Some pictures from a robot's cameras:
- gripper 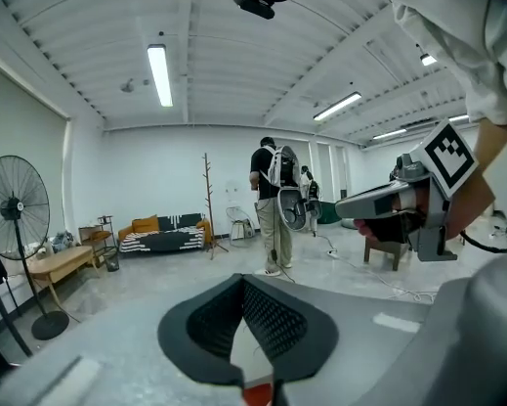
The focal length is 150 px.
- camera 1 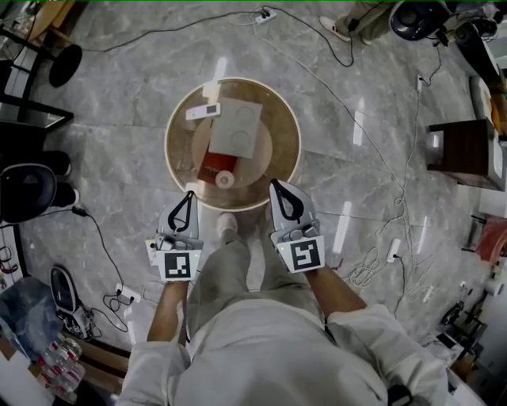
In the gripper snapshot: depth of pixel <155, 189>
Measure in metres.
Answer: 2.69 metres
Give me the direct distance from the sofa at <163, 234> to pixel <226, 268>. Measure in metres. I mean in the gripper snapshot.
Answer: 1.33 metres
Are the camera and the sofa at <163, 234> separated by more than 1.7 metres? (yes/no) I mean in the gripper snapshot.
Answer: yes
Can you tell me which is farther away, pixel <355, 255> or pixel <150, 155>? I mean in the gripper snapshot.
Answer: pixel <150, 155>
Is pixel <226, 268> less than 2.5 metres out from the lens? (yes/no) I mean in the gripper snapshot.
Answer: yes
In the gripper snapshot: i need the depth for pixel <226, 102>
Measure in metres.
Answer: 2.56 metres
